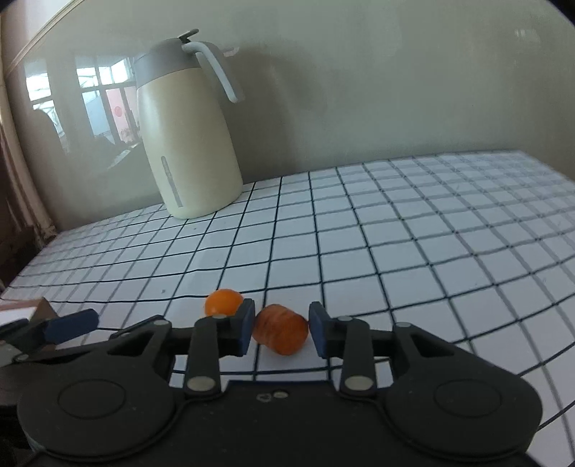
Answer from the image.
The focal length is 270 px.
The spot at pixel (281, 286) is 0 centimeters above the work surface.
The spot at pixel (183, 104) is 16 centimeters above the work surface.
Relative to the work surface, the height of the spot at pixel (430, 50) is 20 centimeters.
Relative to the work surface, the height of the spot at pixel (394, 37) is 22 centimeters.
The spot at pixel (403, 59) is 18 centimeters above the work surface.
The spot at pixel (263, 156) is 3 centimeters above the work surface.
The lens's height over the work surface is 15 centimeters.
